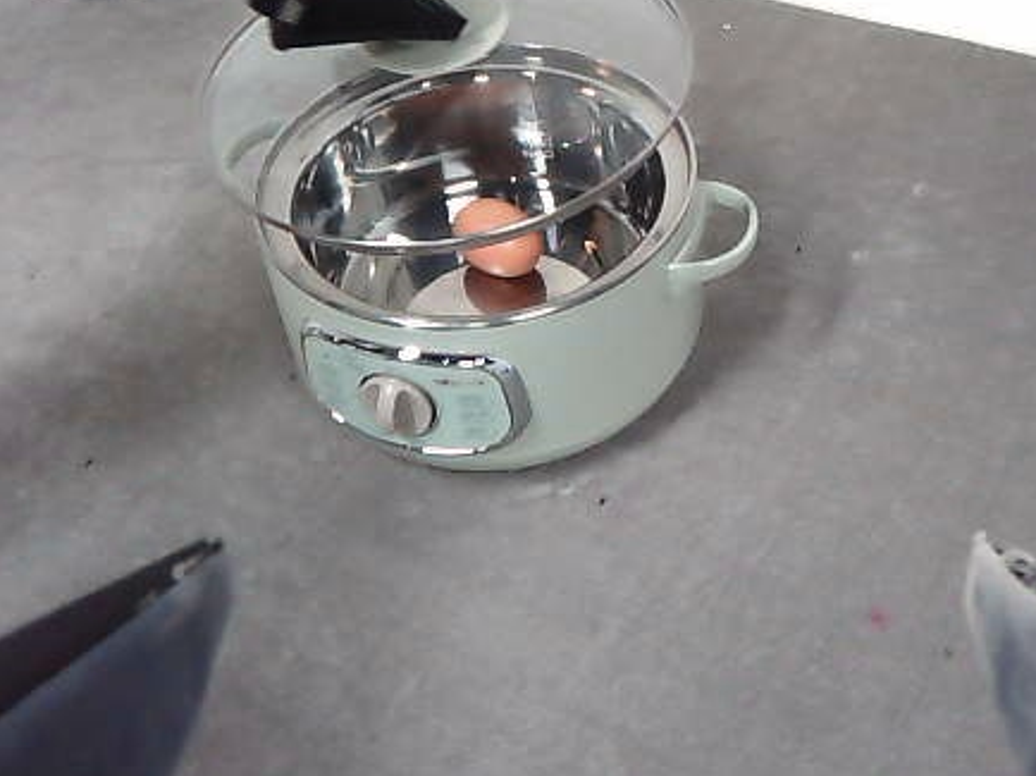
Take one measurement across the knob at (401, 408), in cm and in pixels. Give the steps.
Physical span: about 4.0 cm
Edges: (360, 388), (433, 424)
Span in the image = sqrt((433 - 360)^2 + (424 - 388)^2) = 81 px
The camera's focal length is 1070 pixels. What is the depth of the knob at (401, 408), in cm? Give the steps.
Depth = focal length * physical span / span in the image = 1070 * 4.0 / 81 = 52.8 cm
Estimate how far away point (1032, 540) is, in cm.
56.9
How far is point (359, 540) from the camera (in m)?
0.583
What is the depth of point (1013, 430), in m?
0.615
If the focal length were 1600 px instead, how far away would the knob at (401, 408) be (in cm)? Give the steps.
Depth = focal length * physical span / span in the image = 1600 * 4.0 / 81 = 79.0 cm
